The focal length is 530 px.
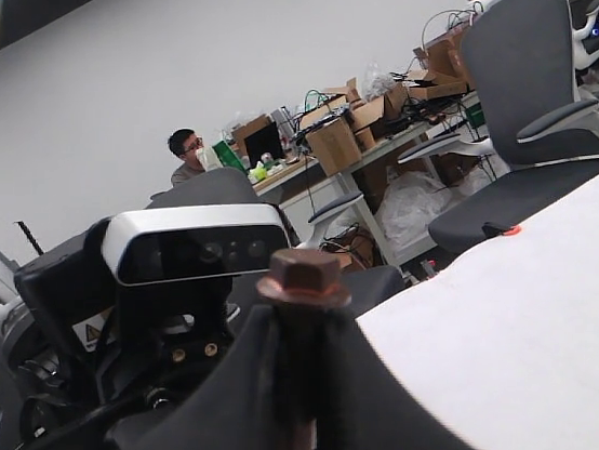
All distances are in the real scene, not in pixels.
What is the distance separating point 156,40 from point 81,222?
135.3 cm

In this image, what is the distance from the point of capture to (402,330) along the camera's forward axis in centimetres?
62.8

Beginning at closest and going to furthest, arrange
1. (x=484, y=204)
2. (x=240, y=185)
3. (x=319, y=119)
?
(x=484, y=204) → (x=240, y=185) → (x=319, y=119)

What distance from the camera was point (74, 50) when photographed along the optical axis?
3.528 metres

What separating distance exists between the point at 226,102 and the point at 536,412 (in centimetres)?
344.2

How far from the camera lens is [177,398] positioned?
191 millimetres

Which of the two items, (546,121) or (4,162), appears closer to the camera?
(546,121)

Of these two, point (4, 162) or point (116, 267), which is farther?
point (4, 162)

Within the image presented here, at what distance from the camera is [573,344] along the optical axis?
45.4cm

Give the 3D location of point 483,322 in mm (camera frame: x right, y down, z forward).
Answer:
(190, 100, 552)

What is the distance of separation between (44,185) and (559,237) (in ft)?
12.053

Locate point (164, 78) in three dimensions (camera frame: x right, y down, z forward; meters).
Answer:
(-0.917, -0.999, 3.586)

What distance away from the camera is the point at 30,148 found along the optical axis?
142.33 inches

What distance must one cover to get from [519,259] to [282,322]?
594mm

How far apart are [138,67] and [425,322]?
3.407 metres

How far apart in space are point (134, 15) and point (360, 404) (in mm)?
3872

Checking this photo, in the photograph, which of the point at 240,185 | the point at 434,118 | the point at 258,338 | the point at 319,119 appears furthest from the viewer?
the point at 319,119

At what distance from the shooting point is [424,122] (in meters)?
2.351

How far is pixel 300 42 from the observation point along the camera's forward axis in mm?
3579

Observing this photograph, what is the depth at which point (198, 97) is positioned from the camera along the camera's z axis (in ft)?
11.873

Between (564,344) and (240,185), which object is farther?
(240,185)

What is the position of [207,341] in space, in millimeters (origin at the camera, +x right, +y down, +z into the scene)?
(-35, 44, 203)

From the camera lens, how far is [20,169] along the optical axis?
3632 millimetres
